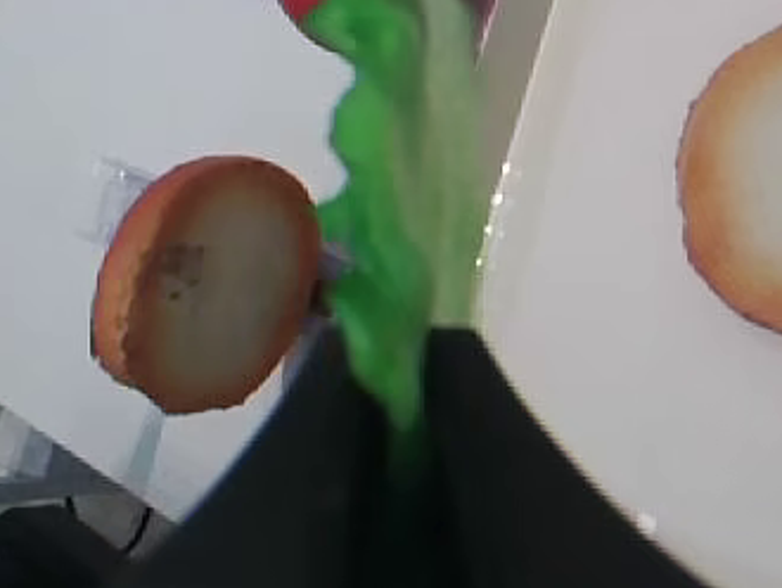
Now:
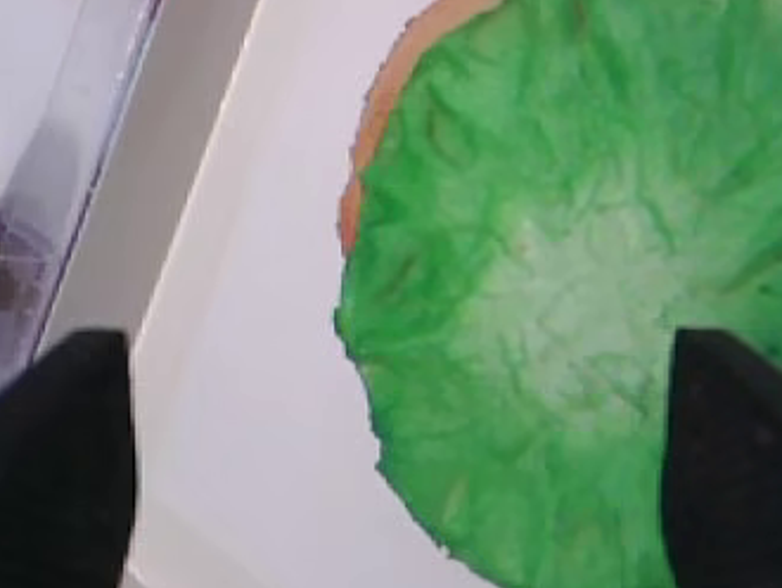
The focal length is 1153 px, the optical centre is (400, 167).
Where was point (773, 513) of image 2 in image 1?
on the gripper
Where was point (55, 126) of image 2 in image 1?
hidden
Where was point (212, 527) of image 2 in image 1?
hidden
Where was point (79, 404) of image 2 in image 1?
on the gripper
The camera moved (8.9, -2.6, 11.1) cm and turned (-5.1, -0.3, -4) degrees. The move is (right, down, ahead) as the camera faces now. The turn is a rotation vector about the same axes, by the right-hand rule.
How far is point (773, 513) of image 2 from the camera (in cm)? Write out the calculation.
Match in image 1: it moves with the camera, so can't triangulate
Estimated depth ≈ 9.2 cm
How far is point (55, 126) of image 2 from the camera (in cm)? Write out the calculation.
Match in image 1: hidden, so can't triangulate
Estimated depth ≈ 33.7 cm
